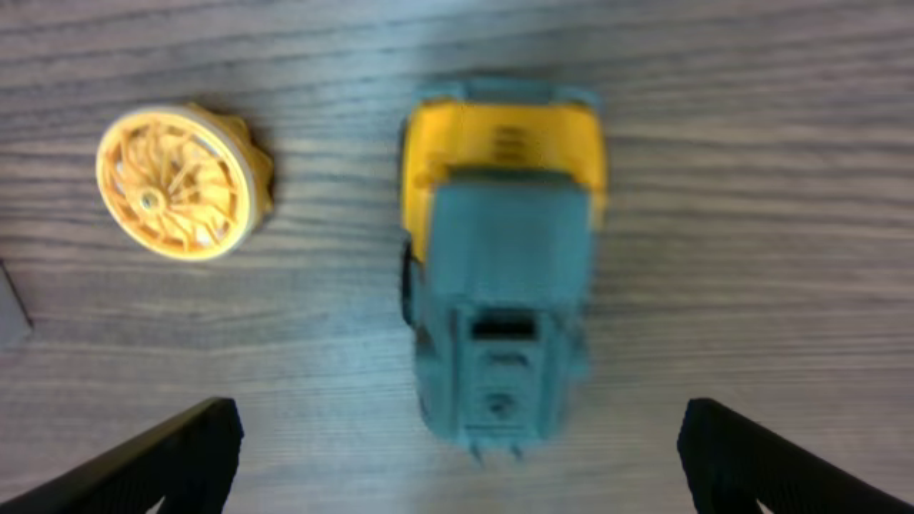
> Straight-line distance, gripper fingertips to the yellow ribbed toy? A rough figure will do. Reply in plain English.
12 cm, roughly.
